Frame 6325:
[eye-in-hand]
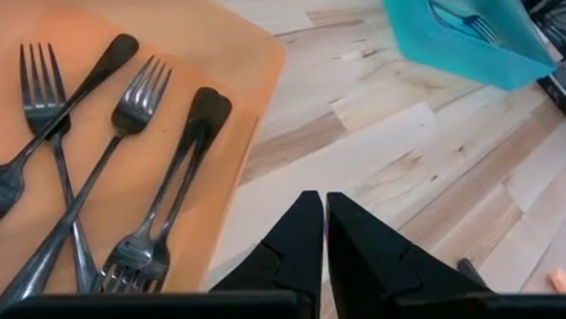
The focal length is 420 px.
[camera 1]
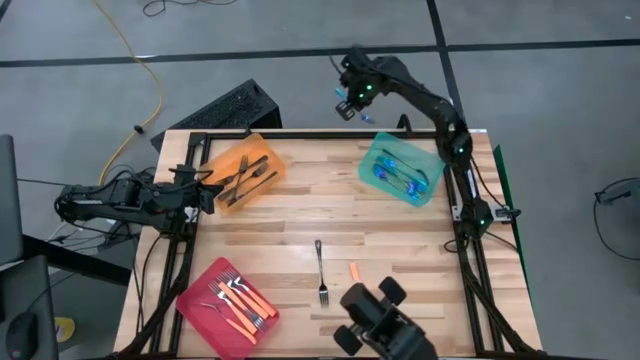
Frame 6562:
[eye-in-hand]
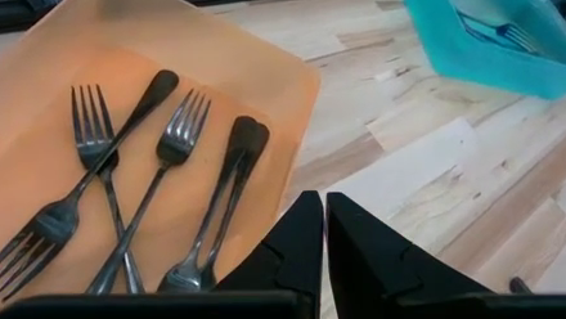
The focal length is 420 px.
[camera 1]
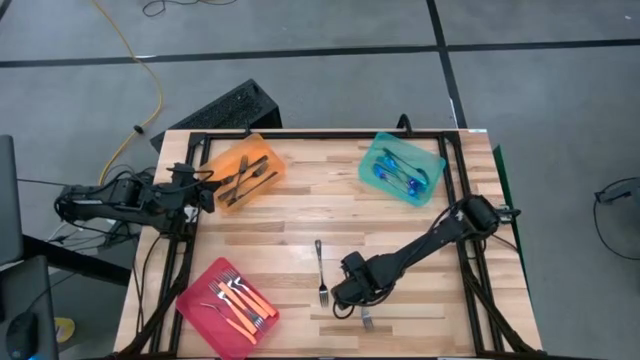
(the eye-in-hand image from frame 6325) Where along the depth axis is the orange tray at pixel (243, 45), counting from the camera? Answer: ~13.0 inches
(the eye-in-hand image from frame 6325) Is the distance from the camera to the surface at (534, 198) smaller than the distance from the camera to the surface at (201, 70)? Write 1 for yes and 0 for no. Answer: 0
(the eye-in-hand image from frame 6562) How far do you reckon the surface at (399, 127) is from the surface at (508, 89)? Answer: ~9.4 inches
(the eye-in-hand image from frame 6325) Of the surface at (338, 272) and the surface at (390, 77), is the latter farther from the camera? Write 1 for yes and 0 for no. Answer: 1
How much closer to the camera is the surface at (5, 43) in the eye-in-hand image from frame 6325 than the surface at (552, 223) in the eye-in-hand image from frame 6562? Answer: 6.8 inches
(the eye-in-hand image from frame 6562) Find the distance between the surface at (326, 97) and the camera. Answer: ~16.6 inches
